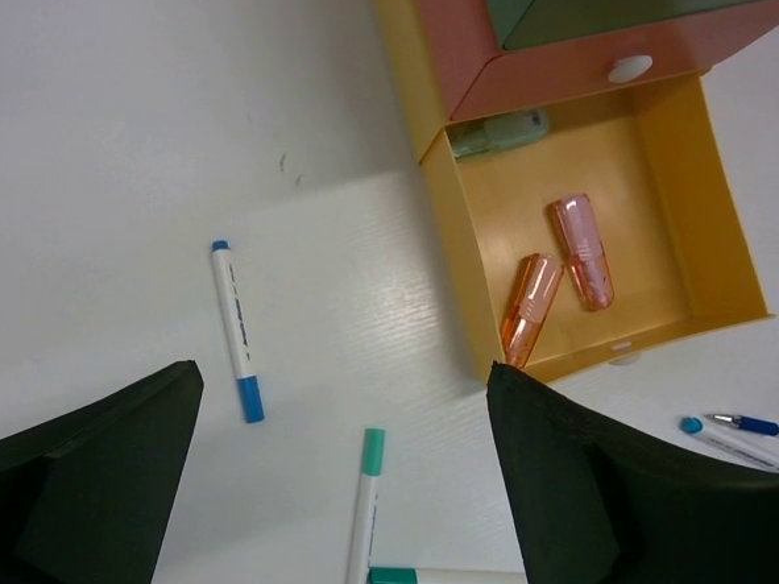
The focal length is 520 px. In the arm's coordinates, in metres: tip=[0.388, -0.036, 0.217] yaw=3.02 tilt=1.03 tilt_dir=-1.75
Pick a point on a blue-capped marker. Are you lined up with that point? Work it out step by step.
Blue-capped marker: at (220, 251)
Where the gripper would land if it went straight down: (322, 383)
Offset right in the image: about -0.069 m
Offset up in the image: about 0.087 m
Image right, in the arm's axes = (cos(yaw), sin(yaw)) = (cos(3.02), sin(3.02)) = (-0.993, 0.121)
Image up, in the arm's axes = (-sin(yaw), cos(yaw)) = (-0.121, -0.993)
Move = offset right * image right + offset up * image up = -0.069 * (-0.993, 0.121) + 0.087 * (-0.121, -0.993) = (0.058, -0.095) m
Target = tip + move = (0.388, -0.036) + (0.058, -0.095) = (0.446, -0.131) m
Length of the move = sqrt(0.058^2 + (-0.095)^2) = 0.111 m
Lined up (within 0.02 m)? 0.111 >= 0.02, so no
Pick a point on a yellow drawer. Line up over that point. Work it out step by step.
Yellow drawer: at (634, 148)
Where the gripper would land if it went straight down: (322, 383)
Offset right in the image: about 0.234 m
Offset up in the image: about 0.177 m
Image right, in the arm's axes = (cos(yaw), sin(yaw)) = (cos(3.02), sin(3.02)) = (-0.993, 0.121)
Image up, in the arm's axes = (-sin(yaw), cos(yaw)) = (-0.121, -0.993)
Move = offset right * image right + offset up * image up = 0.234 * (-0.993, 0.121) + 0.177 * (-0.121, -0.993) = (-0.254, -0.147) m
Target = tip + move = (0.388, -0.036) + (-0.254, -0.147) = (0.134, -0.183) m
Length of the move = sqrt((-0.254)^2 + (-0.147)^2) = 0.293 m
Already lined up (within 0.02 m)? 0.293 >= 0.02, so no
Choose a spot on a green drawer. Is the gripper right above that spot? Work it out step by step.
Green drawer: at (529, 20)
Where the gripper would land if it went straight down: (322, 383)
Offset right in the image: about 0.075 m
Offset up in the image: about 0.138 m
Image right, in the arm's axes = (cos(yaw), sin(yaw)) = (cos(3.02), sin(3.02)) = (-0.993, 0.121)
Image up, in the arm's axes = (-sin(yaw), cos(yaw)) = (-0.121, -0.993)
Move = offset right * image right + offset up * image up = 0.075 * (-0.993, 0.121) + 0.138 * (-0.121, -0.993) = (-0.091, -0.128) m
Target = tip + move = (0.388, -0.036) + (-0.091, -0.128) = (0.297, -0.164) m
Length of the move = sqrt((-0.091)^2 + (-0.128)^2) = 0.157 m
Lined up (within 0.02 m)? 0.157 >= 0.02, so no
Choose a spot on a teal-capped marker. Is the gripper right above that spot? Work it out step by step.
Teal-capped marker: at (376, 435)
Where the gripper would land if it went straight down: (322, 383)
Offset right in the image: about 0.036 m
Offset up in the image: about -0.035 m
Image right, in the arm's axes = (cos(yaw), sin(yaw)) = (cos(3.02), sin(3.02)) = (-0.993, 0.121)
Image up, in the arm's axes = (-sin(yaw), cos(yaw)) = (-0.121, -0.993)
Move = offset right * image right + offset up * image up = 0.036 * (-0.993, 0.121) + (-0.035) * (-0.121, -0.993) = (-0.032, 0.039) m
Target = tip + move = (0.388, -0.036) + (-0.032, 0.039) = (0.356, 0.003) m
Length of the move = sqrt((-0.032)^2 + 0.039^2) = 0.050 m
Lined up (within 0.02 m)? 0.050 >= 0.02, so no
